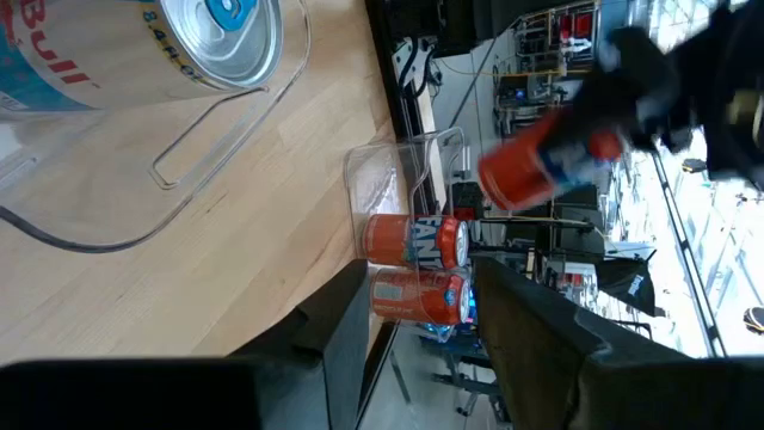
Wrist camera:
**Question:** Lateral shift needed to align the end effector with the red can located at (x=431, y=299)? Tell me briefly.
**Answer:** Around 2 in right.

**Question:** The red can located at (x=431, y=299) — how far ahead of the fingertips along the approach axis? Tell me briefly.
**Answer:** The red can located at (x=431, y=299): 12 in.

**Question:** How far sideways, vertically and forward or back is the silver can located at (x=99, y=54) from the tool tip? Answer in a sentence.
**Answer:** Shift 4 in left, 2 in up and 1 in forward.

**Question:** Does the hand have to go higher or lower in its camera image to point at the red can located at (x=431, y=299)? Answer in a sentence.
**Answer:** That's a move down.

